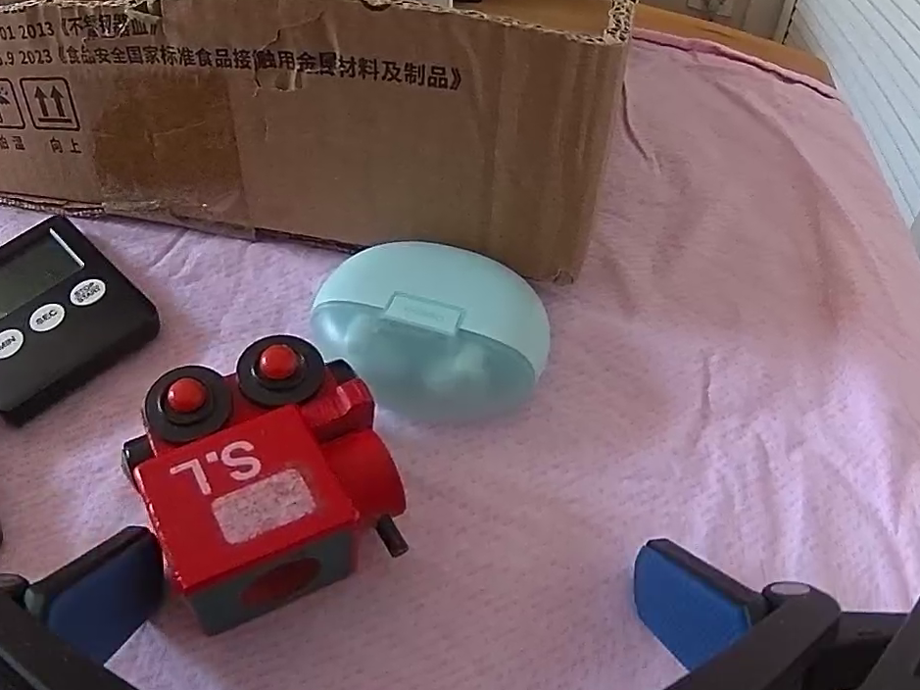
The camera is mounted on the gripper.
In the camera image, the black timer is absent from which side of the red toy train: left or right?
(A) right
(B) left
(A)
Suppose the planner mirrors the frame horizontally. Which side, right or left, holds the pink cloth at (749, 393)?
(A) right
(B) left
(B)
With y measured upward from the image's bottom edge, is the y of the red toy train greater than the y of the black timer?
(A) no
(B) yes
(A)
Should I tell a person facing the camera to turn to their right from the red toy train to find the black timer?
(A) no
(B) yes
(B)
